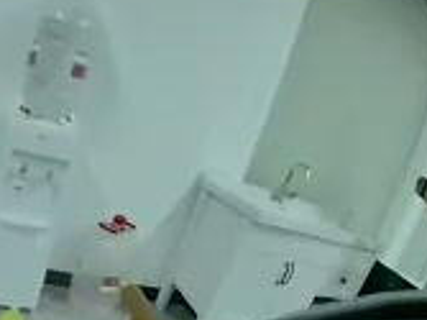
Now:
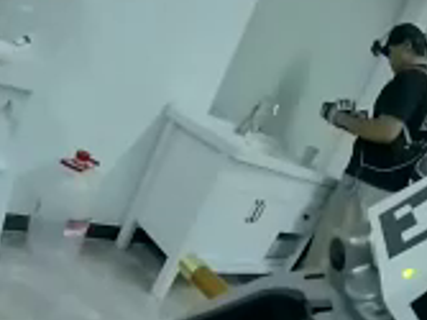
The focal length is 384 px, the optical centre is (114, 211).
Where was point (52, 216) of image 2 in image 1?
[90, 273]
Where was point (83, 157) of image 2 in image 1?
[119, 221]
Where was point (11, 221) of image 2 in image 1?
[53, 276]
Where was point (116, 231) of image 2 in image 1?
[155, 292]
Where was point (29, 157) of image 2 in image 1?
[70, 219]
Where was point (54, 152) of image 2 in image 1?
[94, 215]
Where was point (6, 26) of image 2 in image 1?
[49, 109]
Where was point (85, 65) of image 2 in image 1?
[122, 139]
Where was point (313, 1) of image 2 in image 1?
[343, 69]
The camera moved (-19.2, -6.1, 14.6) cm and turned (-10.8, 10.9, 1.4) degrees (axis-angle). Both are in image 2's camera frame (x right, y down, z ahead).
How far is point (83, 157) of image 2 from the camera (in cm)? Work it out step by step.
Same point in image 1: (119, 221)
Lens distortion: small
Corrected for the turn = (119, 221) rotated by (10.8, -10.9, -1.4) degrees = (44, 148)
Parallax in x = 44 - 83 = -39 px
Pixels from centre = 44 - 114 = -70 px
Depth = (focal length · move right - pixels from centre · move ahead) / parallax = (384 · (-19.2) - (-70) · 14.6) / (-39) = (-7372.8 - (-1022)) / (-39) = -6350.8 / (-39) = 162.8 cm
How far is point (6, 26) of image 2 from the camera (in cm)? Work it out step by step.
Same point in image 1: (49, 109)
Lens distortion: too large to triangulate
Depth ≈ 120.3 cm
